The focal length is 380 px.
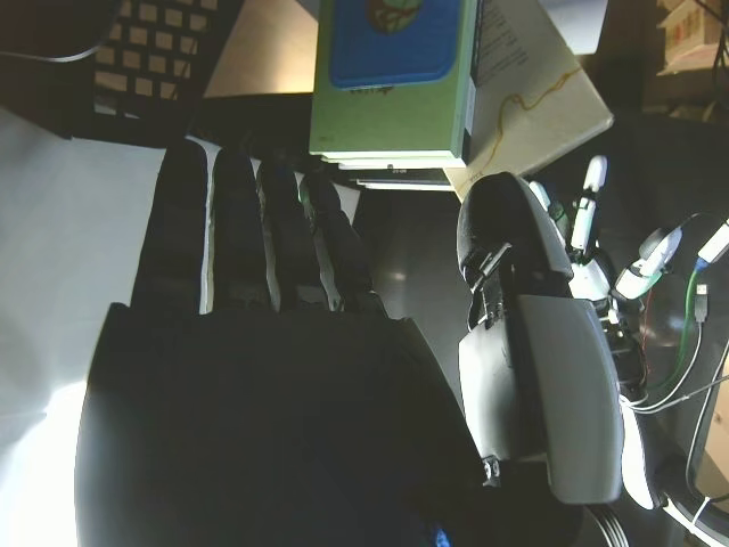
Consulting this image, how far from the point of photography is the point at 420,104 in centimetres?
38.5

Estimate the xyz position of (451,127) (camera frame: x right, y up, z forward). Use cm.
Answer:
(7.4, 16.9, 36.8)

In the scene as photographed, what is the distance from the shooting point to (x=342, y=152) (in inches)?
16.44

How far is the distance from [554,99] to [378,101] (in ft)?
0.620

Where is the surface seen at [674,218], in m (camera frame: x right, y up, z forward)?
(0.730, 0.201, 0.905)

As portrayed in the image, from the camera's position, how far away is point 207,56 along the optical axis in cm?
32.2

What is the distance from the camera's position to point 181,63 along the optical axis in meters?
0.323

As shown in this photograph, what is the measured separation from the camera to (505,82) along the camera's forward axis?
42.5cm

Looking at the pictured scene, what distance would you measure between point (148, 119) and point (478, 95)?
0.349 meters

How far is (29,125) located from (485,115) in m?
0.436

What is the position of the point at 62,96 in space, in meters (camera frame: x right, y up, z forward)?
(-0.261, 0.170, 0.304)

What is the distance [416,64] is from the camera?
388mm

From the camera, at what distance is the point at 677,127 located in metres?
0.906

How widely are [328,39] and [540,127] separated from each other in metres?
0.262

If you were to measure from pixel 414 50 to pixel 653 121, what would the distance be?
0.851 m

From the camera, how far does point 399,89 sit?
398 mm

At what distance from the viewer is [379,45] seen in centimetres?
40.6

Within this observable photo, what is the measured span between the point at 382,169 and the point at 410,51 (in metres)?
0.129
